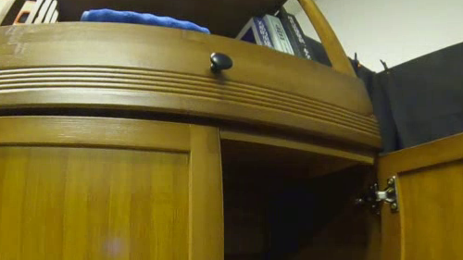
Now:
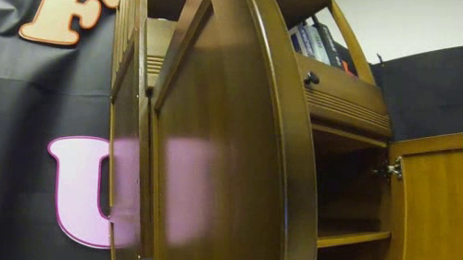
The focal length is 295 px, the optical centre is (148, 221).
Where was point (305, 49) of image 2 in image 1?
[260, 41]
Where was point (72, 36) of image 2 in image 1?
hidden
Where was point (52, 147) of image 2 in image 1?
out of view
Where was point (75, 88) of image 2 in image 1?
hidden
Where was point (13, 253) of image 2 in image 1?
out of view
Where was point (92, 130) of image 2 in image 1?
hidden
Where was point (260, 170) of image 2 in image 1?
moved
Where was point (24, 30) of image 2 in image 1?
out of view
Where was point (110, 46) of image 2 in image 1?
hidden
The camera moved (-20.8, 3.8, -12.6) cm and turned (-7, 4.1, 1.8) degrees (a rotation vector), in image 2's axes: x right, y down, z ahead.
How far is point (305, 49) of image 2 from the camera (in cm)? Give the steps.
Match in image 1: (260, 41)
Lens distortion: too large to triangulate
Estimated depth ≈ 53.6 cm
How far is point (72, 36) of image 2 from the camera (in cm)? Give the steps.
Match in image 1: hidden, so can't triangulate
Estimated depth ≈ 61.6 cm
